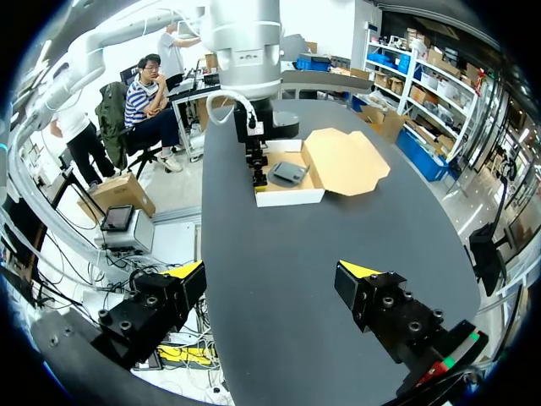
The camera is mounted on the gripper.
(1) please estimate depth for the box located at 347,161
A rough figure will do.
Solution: About 39 cm.
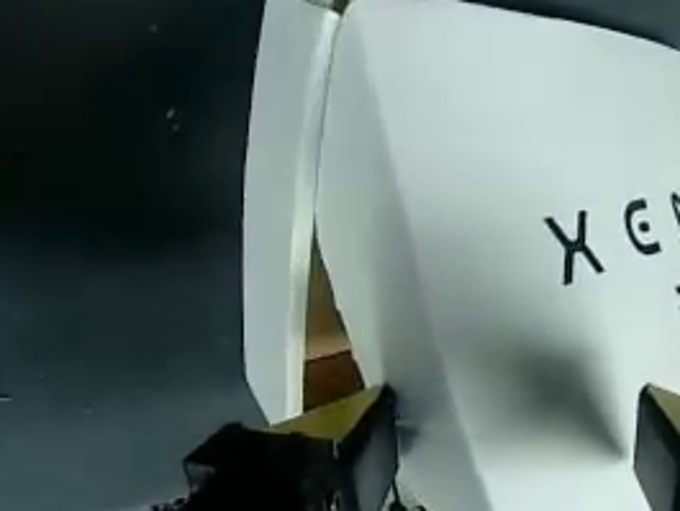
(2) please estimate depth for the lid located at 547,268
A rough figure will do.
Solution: About 12 cm.
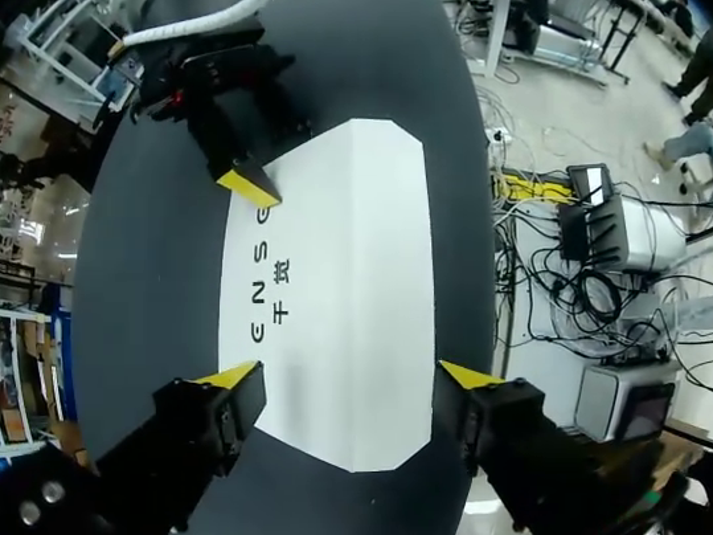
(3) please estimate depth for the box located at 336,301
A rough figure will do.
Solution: About 13 cm.
